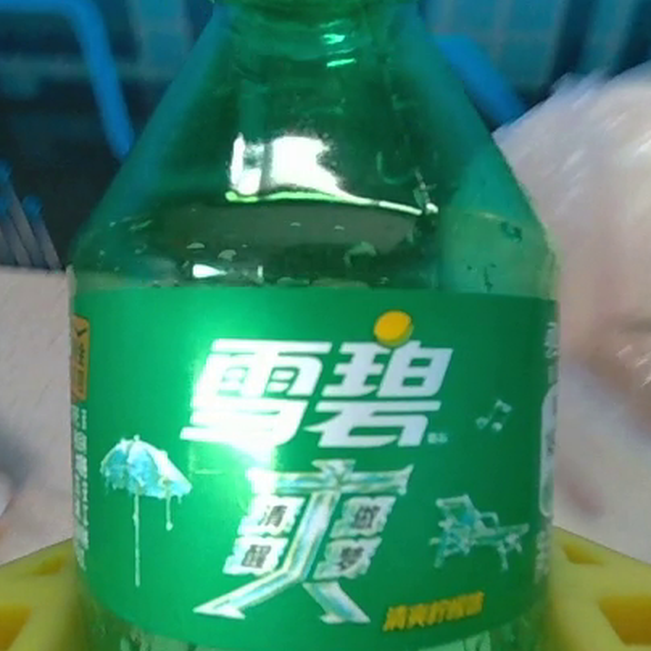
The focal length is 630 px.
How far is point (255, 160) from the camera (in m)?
0.063
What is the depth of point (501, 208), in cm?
6.5
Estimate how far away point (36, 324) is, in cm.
63.5
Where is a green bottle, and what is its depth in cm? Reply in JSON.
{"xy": [316, 310], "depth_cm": 5.6}
